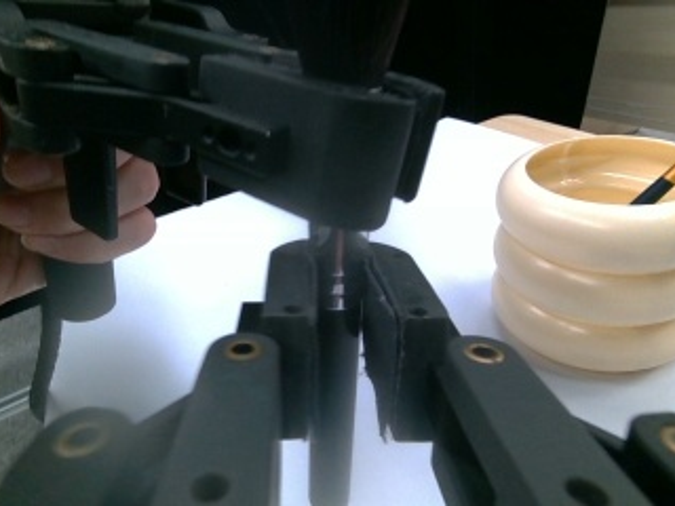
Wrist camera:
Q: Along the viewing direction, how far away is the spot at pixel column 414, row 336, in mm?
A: 74 mm
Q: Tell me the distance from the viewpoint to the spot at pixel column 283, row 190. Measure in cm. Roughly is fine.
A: 7 cm
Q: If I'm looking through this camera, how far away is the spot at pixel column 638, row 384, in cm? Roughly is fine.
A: 25 cm
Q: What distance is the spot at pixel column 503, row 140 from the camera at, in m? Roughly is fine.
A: 0.53 m
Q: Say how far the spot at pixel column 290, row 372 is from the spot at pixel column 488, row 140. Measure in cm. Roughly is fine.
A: 51 cm
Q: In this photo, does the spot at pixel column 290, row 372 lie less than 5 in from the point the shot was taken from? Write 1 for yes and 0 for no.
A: 1
